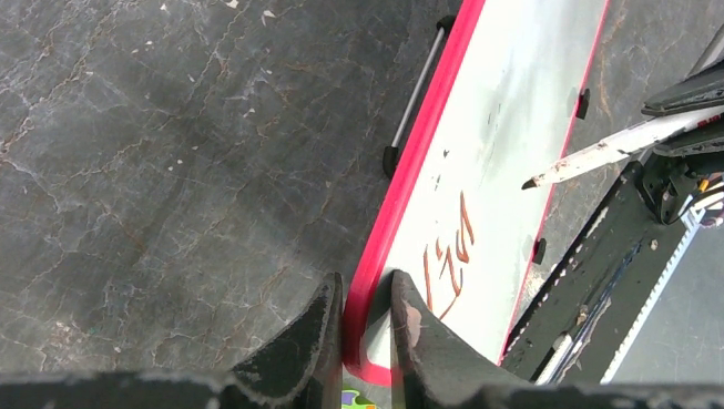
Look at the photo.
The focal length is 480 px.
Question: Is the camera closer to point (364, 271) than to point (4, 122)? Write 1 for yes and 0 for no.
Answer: 1

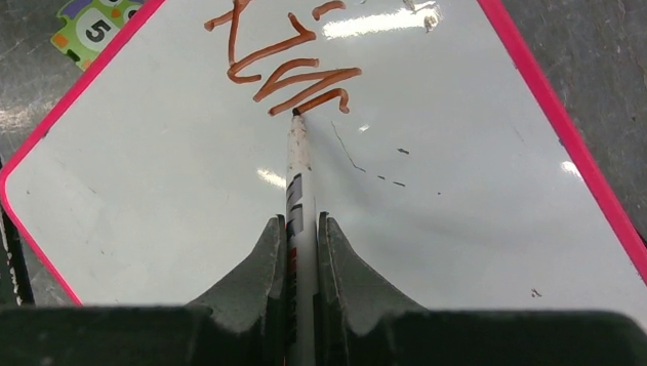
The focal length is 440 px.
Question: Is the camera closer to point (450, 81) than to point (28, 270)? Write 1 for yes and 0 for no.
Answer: 1

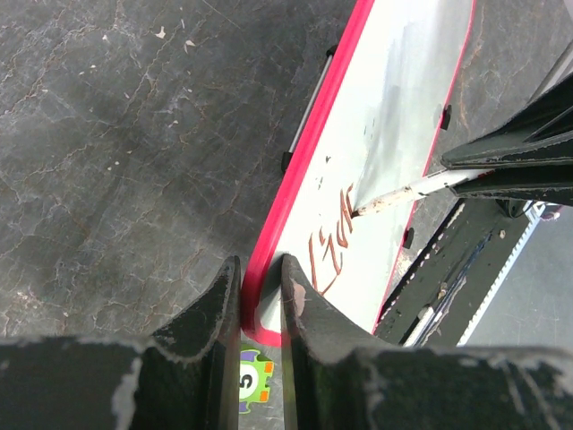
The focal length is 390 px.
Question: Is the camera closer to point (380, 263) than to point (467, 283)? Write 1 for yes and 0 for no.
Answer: 1

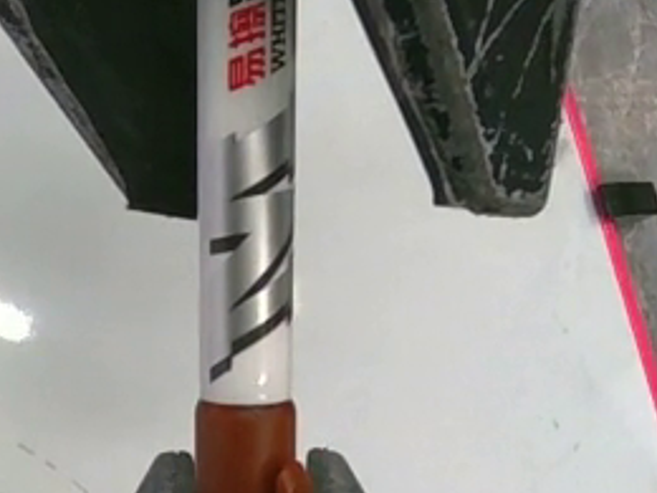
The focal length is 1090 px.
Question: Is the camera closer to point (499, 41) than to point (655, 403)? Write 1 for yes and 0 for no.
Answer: 1

